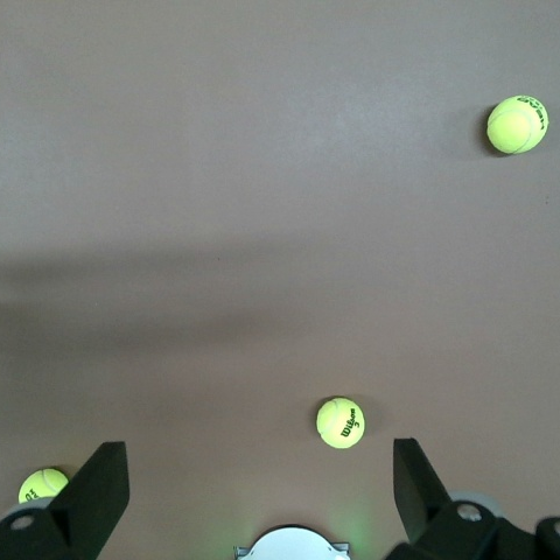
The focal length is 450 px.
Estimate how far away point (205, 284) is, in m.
0.636
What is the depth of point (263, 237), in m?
0.619
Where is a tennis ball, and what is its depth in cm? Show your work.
Pixel: (517, 121)
Edges: (498, 104), (537, 144)
Apparent span = √((537 − 498)² + (144 − 104)²) = 56 px
Real span ≈ 6.6 cm
Depth = focal length × real span / apparent span = 450 × 6.6 / 56 = 53.0 cm
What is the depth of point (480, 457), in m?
0.688
